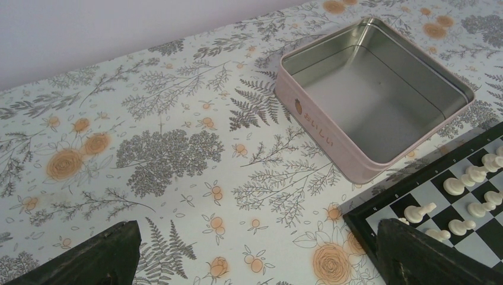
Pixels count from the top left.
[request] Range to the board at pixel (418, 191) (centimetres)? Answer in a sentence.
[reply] Looking through the camera, the board is about 28.7 centimetres away.
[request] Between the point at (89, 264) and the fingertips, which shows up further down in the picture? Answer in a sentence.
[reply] The point at (89, 264) is further down in the picture.
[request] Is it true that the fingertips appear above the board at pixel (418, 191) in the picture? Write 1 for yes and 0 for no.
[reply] 0.
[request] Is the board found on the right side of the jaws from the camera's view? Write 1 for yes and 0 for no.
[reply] 1
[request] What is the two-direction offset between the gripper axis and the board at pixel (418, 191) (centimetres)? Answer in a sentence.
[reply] To center the board at pixel (418, 191) on the tool axis, the gripper moves 18.3 centimetres right and 10.1 centimetres down.
